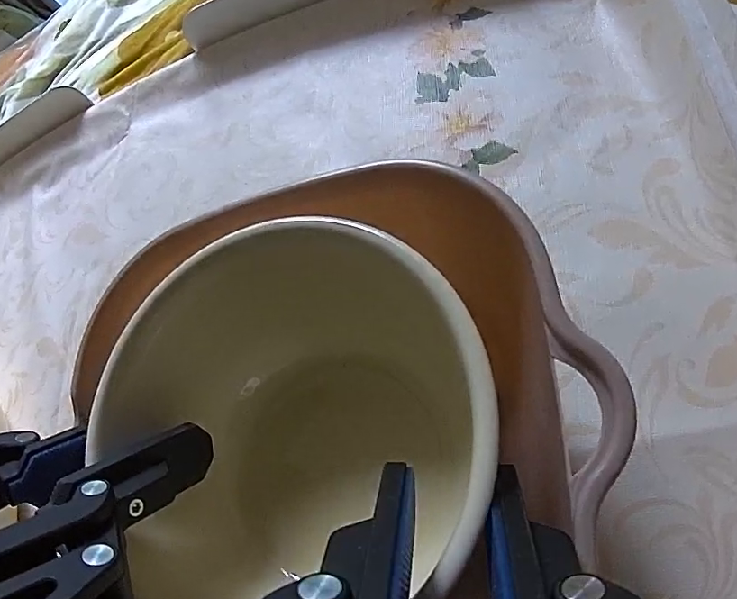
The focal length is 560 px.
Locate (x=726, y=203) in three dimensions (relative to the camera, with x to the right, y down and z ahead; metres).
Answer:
(0.116, -0.034, 0.153)

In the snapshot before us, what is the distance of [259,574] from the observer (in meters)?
0.147

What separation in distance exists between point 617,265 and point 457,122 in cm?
9.1

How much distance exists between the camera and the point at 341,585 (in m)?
0.075

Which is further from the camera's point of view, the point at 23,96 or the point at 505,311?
the point at 23,96

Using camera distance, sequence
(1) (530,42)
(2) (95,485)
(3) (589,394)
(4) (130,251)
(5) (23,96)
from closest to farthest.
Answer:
1. (2) (95,485)
2. (3) (589,394)
3. (1) (530,42)
4. (4) (130,251)
5. (5) (23,96)

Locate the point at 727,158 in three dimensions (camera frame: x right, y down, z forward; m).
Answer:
(0.114, -0.049, 0.149)

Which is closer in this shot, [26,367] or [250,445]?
[250,445]

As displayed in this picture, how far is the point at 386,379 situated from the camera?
14.8 centimetres

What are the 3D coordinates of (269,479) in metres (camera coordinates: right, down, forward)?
(-0.031, 0.053, 0.159)

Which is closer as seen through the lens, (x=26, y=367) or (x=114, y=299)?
(x=114, y=299)

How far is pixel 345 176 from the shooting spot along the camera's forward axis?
5.61 inches

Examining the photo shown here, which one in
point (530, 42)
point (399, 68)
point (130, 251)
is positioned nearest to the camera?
point (530, 42)

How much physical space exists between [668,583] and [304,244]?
0.134 m

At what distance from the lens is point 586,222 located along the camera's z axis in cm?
17.7

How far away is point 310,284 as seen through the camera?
0.144 meters

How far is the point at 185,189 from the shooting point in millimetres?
272

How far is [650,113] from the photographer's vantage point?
184 mm

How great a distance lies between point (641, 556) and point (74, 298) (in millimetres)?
292

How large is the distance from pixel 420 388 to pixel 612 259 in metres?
0.080

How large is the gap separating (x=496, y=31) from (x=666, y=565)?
22.7 cm

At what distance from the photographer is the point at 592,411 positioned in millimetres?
152

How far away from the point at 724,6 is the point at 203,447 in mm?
201
